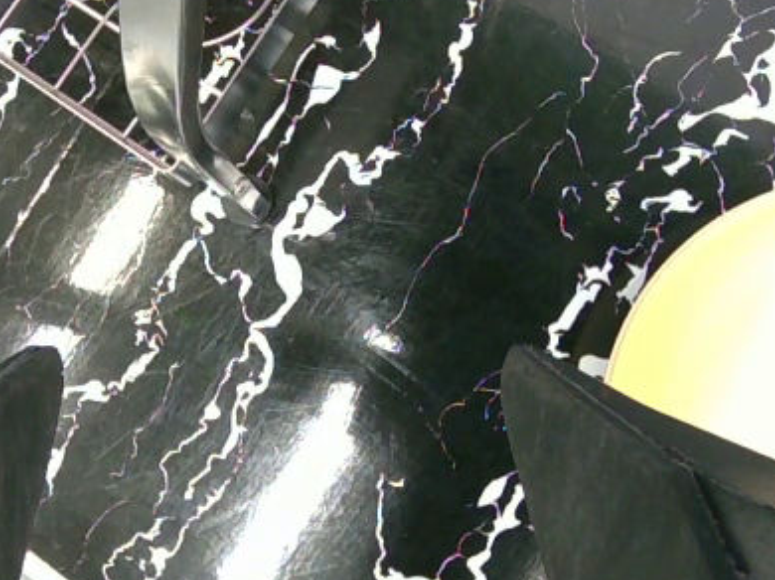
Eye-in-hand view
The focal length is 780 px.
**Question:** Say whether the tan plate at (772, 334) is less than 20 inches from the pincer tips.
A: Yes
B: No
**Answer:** A

